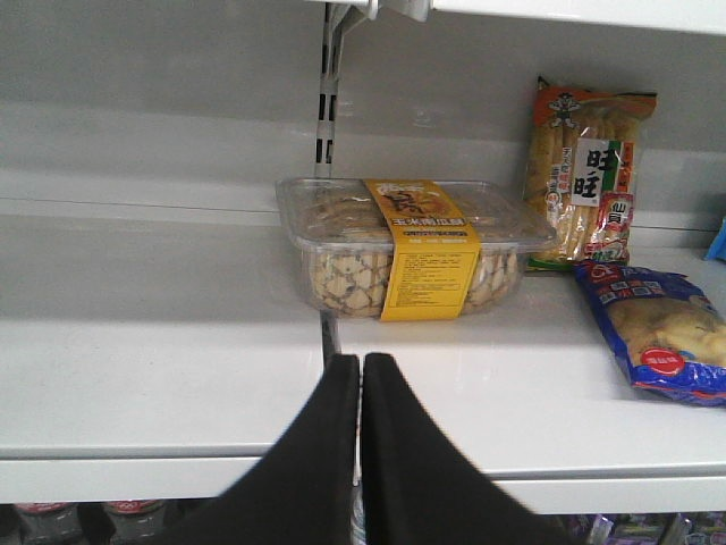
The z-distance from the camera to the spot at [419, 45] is 0.60 m.
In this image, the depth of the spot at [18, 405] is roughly 0.38 m.
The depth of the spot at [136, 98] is 0.60 m.
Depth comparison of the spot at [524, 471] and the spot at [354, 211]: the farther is the spot at [354, 211].
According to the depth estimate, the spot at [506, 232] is 0.50 m from the camera.
